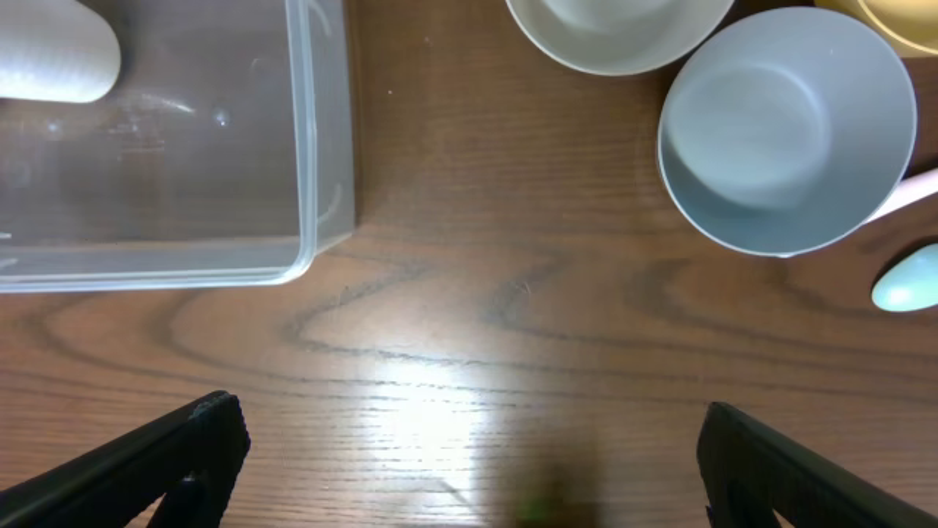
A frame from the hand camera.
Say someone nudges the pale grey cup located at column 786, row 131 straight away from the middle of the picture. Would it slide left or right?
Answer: Right
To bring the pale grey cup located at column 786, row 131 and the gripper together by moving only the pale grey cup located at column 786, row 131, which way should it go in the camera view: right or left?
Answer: Left
